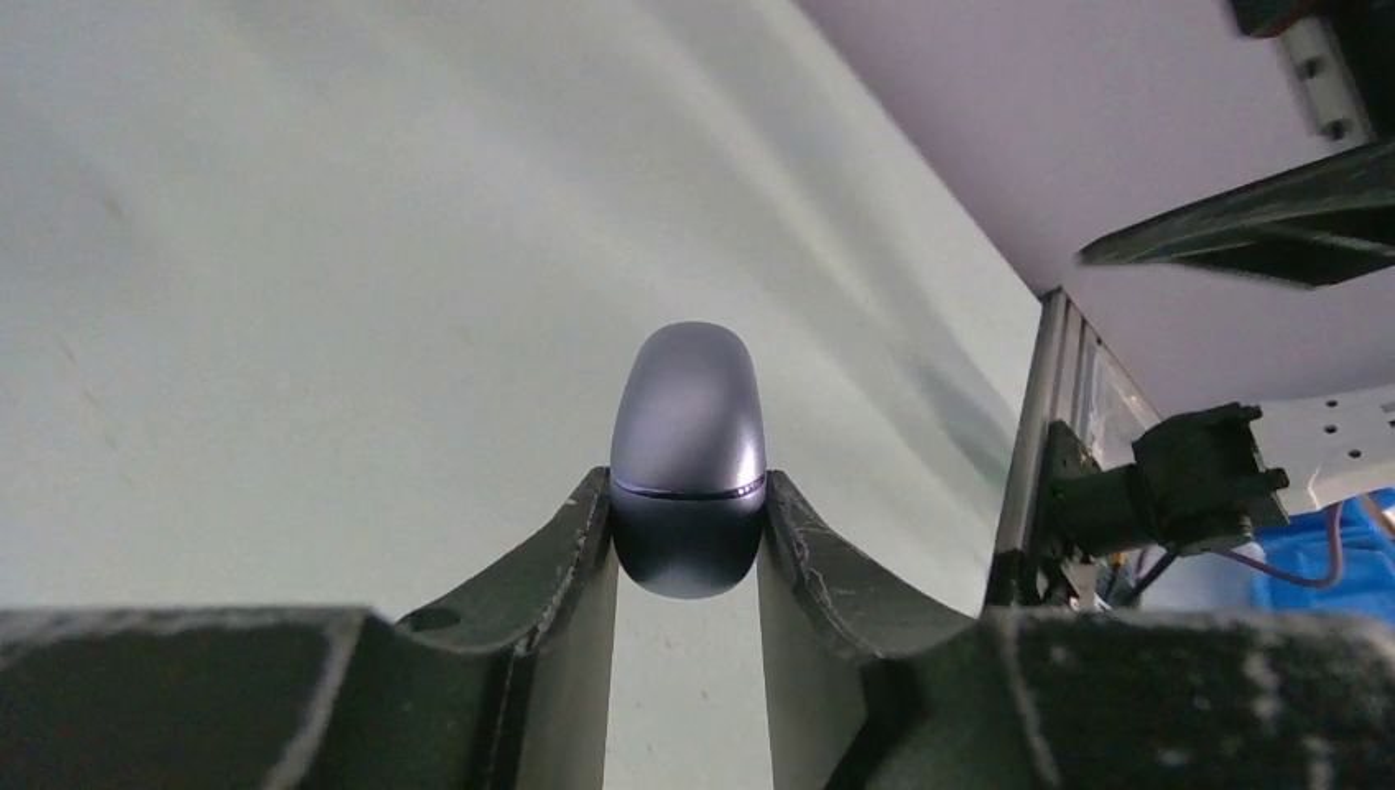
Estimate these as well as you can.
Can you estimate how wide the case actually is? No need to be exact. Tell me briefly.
I'd say 3 centimetres.
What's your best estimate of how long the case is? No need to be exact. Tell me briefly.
I'd put the case at 5 centimetres.
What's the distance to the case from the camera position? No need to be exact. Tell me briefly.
The depth is 12 centimetres.
